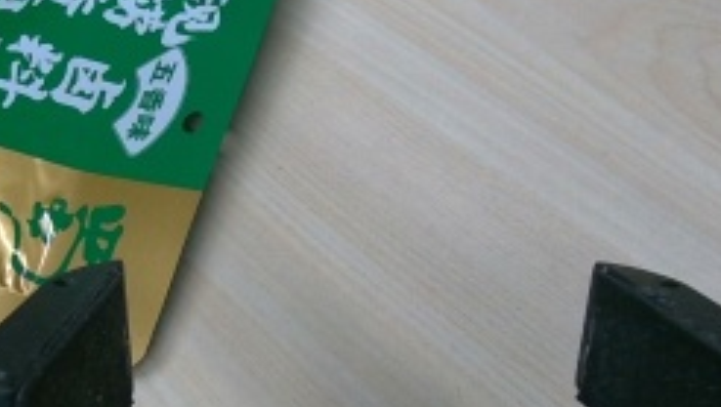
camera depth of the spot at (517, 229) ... 18.4 cm.
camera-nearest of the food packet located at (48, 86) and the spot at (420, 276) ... The spot at (420, 276).
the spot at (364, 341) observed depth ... 17.4 cm.
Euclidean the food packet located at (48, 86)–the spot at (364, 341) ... 14.2 cm.
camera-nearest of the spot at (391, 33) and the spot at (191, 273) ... The spot at (191, 273).
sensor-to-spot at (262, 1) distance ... 21.3 cm.
